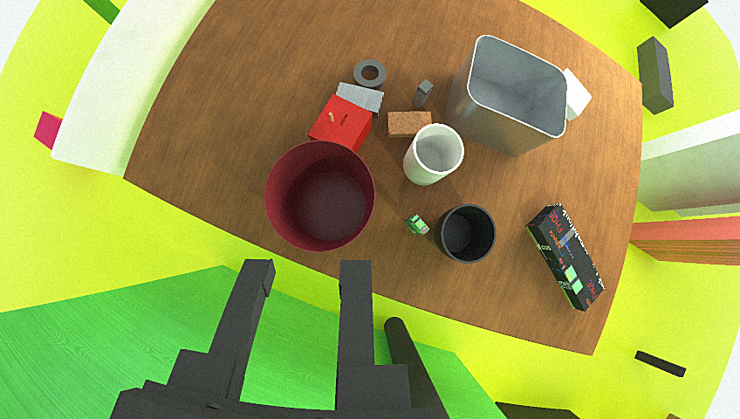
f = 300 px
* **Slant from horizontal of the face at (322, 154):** 87 degrees
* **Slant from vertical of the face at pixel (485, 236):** 3 degrees
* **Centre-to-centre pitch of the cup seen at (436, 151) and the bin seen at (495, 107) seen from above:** 17.2 centimetres
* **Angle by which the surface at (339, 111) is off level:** 0 degrees
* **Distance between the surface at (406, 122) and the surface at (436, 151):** 7.2 centimetres
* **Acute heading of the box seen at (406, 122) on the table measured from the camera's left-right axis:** 3 degrees
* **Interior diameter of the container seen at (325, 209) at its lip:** 13.3 centimetres
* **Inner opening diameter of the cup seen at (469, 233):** 8.1 centimetres
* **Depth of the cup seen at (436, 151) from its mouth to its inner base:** 10.6 centimetres
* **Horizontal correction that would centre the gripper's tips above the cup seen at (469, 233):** 18.4 centimetres
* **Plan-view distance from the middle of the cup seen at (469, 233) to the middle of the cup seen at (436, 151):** 12.7 centimetres
